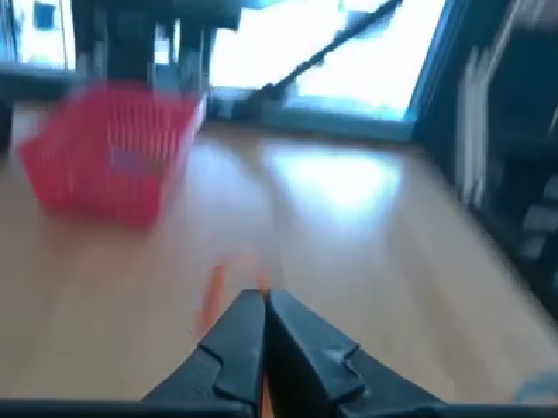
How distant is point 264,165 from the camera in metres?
0.471

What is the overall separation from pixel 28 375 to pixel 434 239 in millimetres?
327

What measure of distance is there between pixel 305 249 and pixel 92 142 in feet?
0.736

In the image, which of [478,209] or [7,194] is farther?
[478,209]

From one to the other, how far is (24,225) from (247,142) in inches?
10.29

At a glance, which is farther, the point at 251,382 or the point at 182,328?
the point at 182,328

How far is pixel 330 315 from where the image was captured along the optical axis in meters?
0.299

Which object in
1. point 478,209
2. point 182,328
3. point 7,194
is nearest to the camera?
point 182,328

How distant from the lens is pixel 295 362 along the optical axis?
0.076 metres

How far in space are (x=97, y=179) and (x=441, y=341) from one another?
25.2 cm

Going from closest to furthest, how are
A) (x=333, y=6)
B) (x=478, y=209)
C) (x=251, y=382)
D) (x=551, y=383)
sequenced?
(x=251, y=382) < (x=551, y=383) < (x=478, y=209) < (x=333, y=6)

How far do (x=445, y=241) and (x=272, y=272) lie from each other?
169mm

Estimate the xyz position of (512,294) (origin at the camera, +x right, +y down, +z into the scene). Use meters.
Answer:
(0.171, 0.064, 0.359)

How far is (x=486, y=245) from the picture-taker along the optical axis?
1.368 feet

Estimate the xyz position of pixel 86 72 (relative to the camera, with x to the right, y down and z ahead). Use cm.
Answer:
(-21.6, -15.4, 49.5)

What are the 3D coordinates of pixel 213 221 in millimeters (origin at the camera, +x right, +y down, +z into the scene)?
(-54, 10, 365)

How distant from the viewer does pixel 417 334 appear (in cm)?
30.1

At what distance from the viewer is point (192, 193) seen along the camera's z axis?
0.398m

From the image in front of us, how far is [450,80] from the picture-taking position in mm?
531

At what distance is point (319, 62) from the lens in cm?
51.7

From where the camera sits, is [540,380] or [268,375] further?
[540,380]

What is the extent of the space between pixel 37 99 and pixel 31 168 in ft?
0.817

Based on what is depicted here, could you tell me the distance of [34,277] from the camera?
0.891 feet
